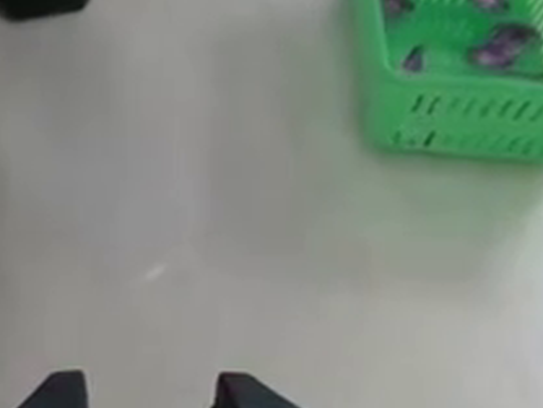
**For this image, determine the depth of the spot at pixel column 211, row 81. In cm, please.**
Its depth is about 41 centimetres.

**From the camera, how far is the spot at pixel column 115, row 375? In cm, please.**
I'd estimate 31 centimetres.

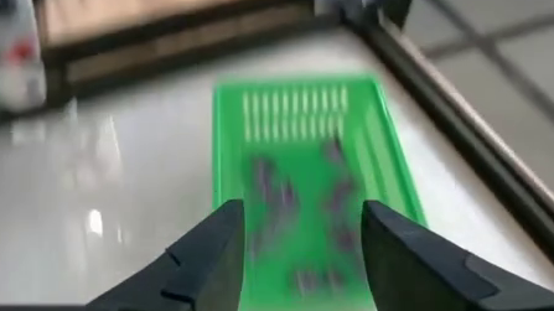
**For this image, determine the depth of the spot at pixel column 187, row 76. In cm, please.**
Its depth is about 36 centimetres.

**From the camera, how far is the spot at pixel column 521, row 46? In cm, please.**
I'd estimate 165 centimetres.

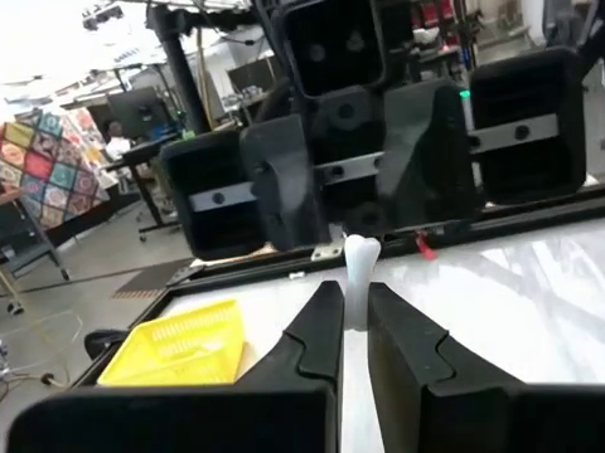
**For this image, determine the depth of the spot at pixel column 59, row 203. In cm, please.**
Its depth is about 547 centimetres.

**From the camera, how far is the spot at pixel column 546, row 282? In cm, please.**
I'd estimate 44 centimetres.

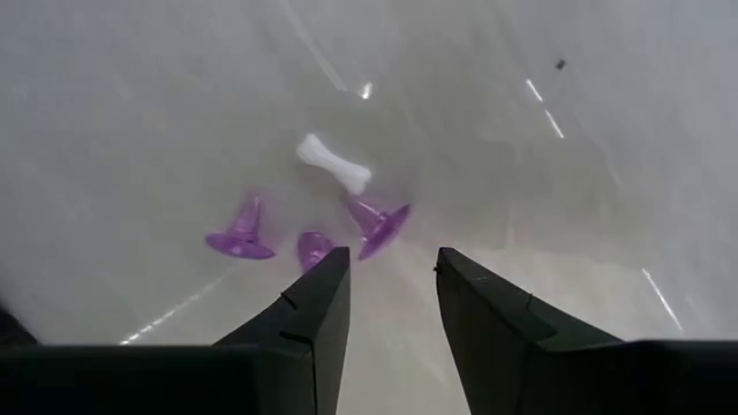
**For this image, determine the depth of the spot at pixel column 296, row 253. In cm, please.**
Its depth is about 14 centimetres.

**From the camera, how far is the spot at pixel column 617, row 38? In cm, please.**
I'd estimate 10 centimetres.

